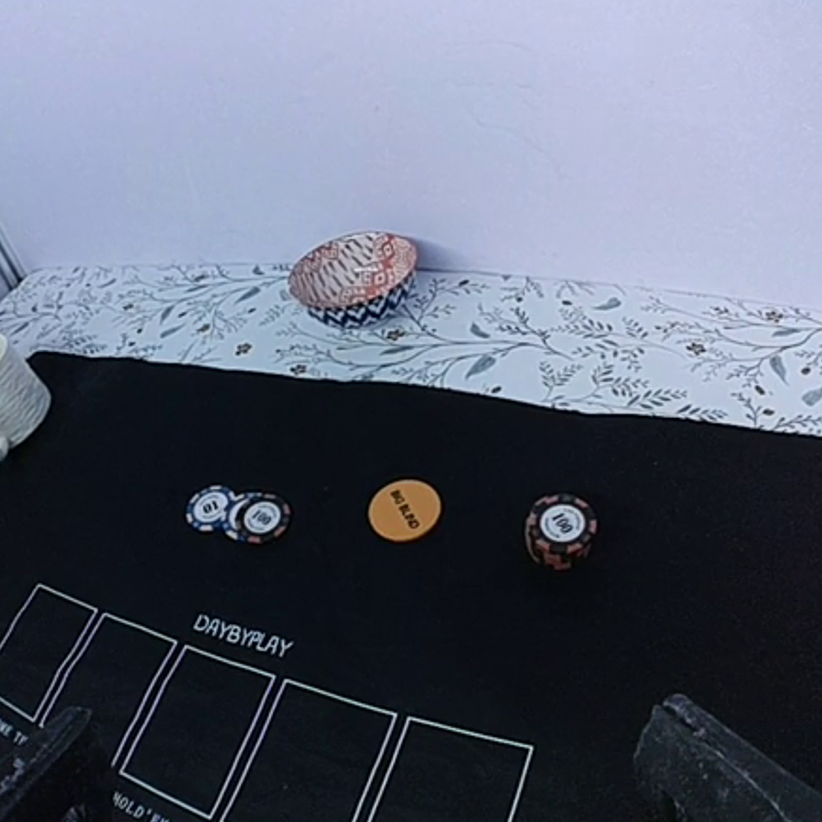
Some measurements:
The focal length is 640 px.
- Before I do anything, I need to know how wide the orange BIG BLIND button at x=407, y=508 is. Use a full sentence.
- The true width of the orange BIG BLIND button at x=407, y=508 is 4.8 centimetres.
